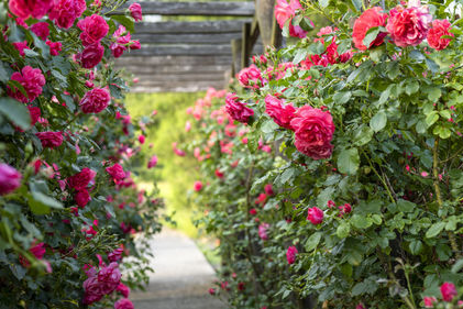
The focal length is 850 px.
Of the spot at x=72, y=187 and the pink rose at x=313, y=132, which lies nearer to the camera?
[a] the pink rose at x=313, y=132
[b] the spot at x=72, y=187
a
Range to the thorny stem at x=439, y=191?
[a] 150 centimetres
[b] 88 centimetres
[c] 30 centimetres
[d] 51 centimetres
a
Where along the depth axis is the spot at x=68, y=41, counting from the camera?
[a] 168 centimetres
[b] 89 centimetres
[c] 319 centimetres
a
